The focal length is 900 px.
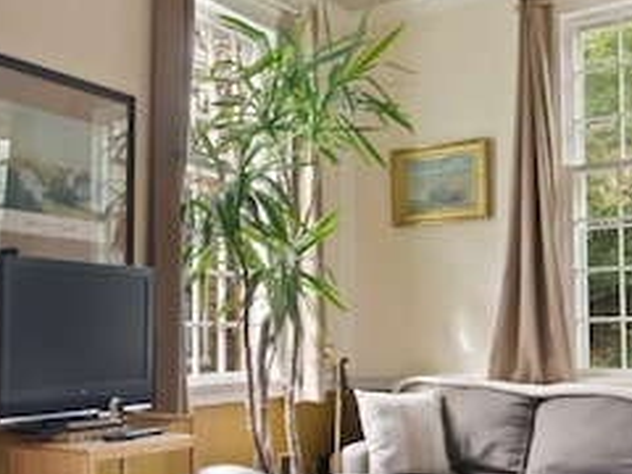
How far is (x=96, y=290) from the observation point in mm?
3011

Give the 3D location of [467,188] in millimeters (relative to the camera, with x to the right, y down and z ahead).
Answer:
(757, -233, 5086)

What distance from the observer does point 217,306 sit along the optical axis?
4471 mm

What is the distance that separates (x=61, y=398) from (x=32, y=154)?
911 millimetres

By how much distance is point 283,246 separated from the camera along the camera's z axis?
3.89 metres

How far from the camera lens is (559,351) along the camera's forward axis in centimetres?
464

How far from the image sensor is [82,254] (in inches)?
133

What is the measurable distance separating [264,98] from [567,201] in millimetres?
1769

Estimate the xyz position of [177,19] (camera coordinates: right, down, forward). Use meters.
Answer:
(-0.59, -0.89, 3.85)

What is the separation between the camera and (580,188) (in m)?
4.95

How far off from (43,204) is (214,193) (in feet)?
3.96

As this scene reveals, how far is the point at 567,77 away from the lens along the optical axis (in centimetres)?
500

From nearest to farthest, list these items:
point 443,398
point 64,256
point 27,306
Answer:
point 27,306 → point 64,256 → point 443,398

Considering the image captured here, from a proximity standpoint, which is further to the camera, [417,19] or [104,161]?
[417,19]

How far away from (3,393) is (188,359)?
1472mm

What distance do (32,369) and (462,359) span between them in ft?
9.24

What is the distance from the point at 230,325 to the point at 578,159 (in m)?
1.92

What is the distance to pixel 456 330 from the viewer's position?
504 centimetres

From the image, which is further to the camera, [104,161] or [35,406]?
[104,161]

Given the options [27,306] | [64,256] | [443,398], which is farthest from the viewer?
[443,398]

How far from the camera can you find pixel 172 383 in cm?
360

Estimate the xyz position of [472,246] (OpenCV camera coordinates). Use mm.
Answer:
(789, 69, 5055)

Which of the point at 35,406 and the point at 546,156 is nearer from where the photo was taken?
the point at 35,406
